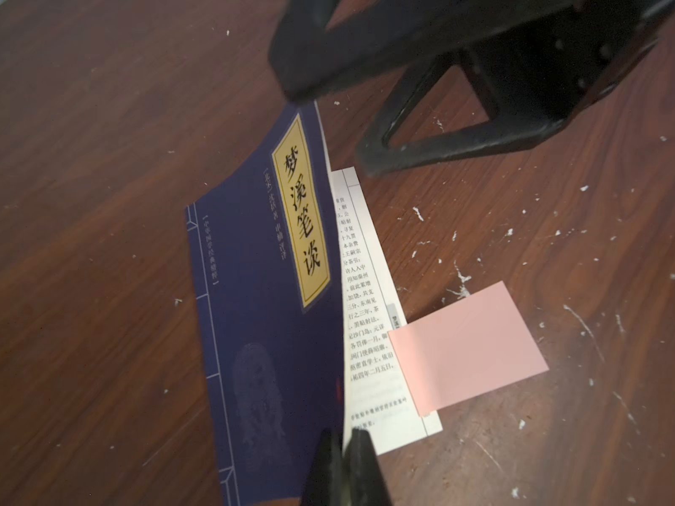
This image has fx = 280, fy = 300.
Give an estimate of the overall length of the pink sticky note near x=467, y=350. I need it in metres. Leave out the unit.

0.089

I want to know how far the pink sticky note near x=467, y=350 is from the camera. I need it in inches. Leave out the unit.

7.3

